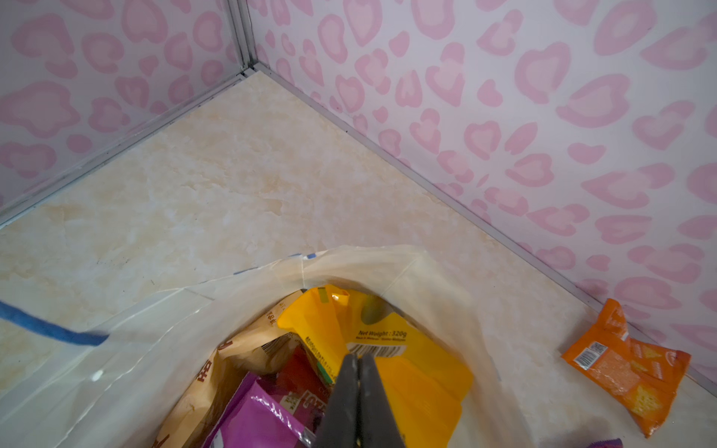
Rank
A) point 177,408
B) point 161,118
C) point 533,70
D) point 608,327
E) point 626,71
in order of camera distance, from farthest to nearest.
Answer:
1. point 161,118
2. point 608,327
3. point 533,70
4. point 626,71
5. point 177,408

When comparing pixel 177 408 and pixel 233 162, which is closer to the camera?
pixel 177 408

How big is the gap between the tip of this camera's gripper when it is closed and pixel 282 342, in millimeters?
197

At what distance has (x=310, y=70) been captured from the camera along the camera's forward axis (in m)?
0.536

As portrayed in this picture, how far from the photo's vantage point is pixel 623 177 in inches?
12.92

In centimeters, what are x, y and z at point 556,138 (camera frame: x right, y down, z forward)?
(27.6, -11.3, 34.6)

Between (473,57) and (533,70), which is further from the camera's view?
(473,57)

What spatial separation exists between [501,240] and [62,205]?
75.1cm

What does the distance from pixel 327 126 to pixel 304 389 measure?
0.459 meters

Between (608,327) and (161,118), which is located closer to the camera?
(608,327)

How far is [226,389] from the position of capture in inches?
8.79

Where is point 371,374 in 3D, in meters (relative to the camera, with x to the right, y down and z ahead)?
(0.005, 0.045, 0.081)

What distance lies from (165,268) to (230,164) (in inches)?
7.71

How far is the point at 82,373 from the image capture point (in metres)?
0.115

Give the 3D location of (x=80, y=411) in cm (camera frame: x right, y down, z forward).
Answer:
(-13.9, 8.7, 12.5)

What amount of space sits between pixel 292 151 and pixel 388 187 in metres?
0.202

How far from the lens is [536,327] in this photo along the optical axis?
41.5 cm

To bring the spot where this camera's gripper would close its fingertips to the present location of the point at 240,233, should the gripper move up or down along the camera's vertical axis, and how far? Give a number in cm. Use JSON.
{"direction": "up", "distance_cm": 3.7}

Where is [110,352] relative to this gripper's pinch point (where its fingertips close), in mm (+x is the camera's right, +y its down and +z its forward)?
(-120, 8, 29)

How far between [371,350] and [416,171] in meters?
0.421

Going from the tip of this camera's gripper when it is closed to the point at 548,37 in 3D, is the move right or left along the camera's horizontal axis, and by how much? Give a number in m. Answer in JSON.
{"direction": "right", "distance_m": 0.221}

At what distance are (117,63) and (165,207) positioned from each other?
26.1cm

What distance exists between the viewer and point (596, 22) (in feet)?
0.851

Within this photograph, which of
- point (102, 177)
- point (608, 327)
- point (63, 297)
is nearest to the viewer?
point (63, 297)

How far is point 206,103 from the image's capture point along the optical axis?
1.702 feet

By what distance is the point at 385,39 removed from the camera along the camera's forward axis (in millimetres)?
400

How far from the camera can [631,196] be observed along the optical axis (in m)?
0.336
